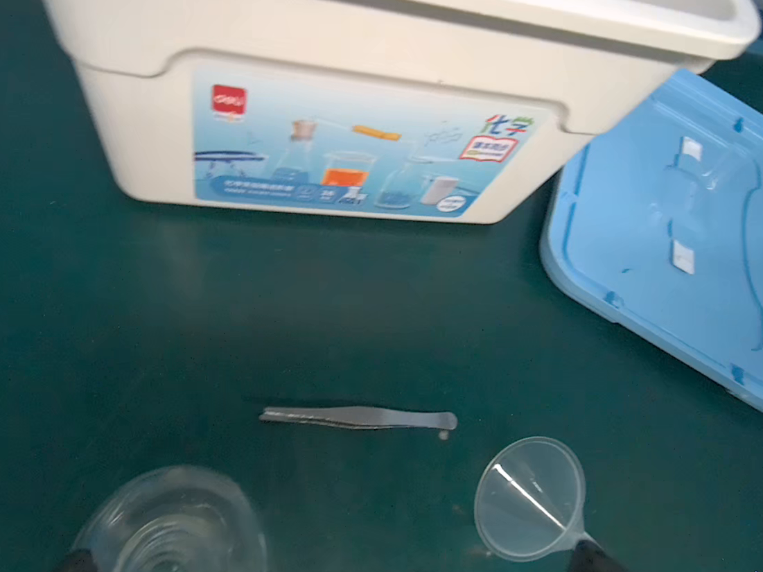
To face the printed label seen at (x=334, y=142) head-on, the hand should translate 5 millimeters right and 46 millimeters up.
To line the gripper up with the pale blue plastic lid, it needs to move 297 millimeters right.
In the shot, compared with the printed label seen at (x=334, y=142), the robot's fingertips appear lower.
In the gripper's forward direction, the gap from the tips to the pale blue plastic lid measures 302 millimeters.
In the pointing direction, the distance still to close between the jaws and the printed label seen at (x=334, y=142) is 196 millimeters.
